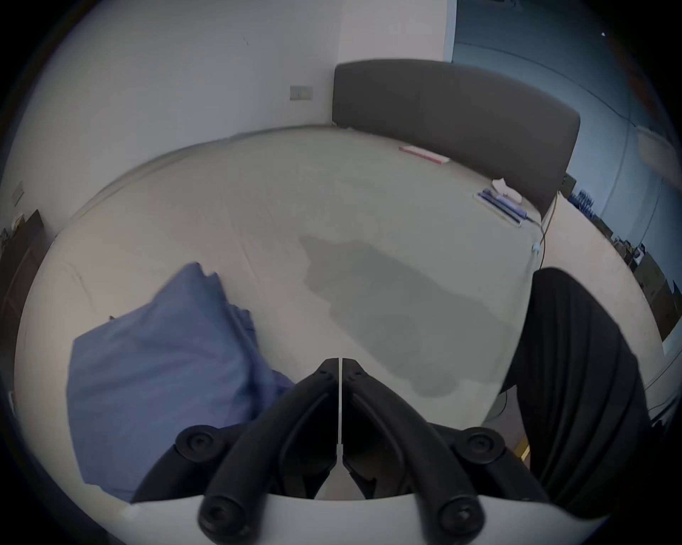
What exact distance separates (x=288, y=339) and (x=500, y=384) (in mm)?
207

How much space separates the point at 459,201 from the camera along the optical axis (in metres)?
0.415

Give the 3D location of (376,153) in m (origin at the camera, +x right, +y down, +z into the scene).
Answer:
(0.124, -0.432, 0.635)

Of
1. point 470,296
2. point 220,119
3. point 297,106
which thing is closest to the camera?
point 470,296

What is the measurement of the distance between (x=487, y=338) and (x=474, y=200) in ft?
1.380

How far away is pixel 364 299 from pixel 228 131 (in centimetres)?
136.7

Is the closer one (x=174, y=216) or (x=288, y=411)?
(x=288, y=411)

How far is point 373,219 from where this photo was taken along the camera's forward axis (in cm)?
30.2

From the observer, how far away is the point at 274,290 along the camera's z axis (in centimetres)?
19.6

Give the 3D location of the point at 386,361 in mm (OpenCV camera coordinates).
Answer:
(37, 73, 155)

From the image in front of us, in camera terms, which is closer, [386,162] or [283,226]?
[283,226]

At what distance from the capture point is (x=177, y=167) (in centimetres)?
52.2

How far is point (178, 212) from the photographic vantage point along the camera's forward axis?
294 mm

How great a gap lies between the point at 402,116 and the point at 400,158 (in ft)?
1.685

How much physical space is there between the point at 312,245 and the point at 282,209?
10.3cm

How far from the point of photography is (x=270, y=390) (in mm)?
116

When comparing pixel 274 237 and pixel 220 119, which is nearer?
pixel 274 237

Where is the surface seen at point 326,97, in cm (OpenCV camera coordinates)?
(-11.2, -131.7, 113.4)

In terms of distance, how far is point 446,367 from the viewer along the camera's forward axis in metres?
0.152

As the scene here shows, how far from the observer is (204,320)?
0.411 ft

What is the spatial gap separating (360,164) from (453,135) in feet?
2.009

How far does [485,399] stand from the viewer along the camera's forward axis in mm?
128

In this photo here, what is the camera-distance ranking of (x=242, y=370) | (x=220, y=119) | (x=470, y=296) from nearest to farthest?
1. (x=242, y=370)
2. (x=470, y=296)
3. (x=220, y=119)
